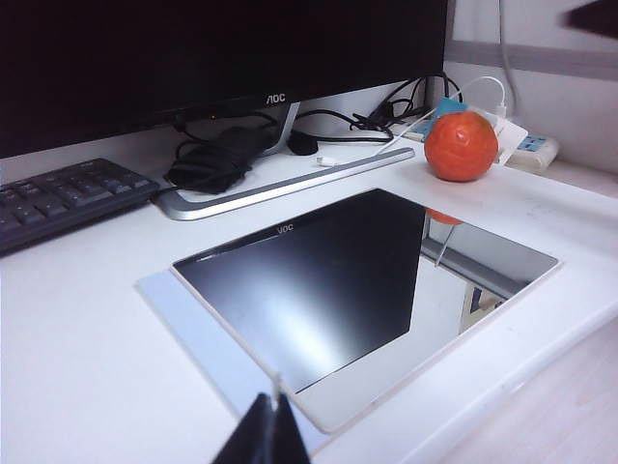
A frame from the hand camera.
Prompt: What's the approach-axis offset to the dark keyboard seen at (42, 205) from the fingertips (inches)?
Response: 11.7 inches.

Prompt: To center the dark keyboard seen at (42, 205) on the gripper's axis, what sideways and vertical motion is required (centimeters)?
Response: 24.5 centimeters to the left and 9.3 centimeters down.

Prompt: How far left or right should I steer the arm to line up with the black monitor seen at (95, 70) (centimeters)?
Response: 18.4 centimeters to the left.

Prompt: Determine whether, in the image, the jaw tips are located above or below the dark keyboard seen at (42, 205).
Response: Below.

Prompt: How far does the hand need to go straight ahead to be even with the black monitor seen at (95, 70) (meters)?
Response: 0.330 meters.

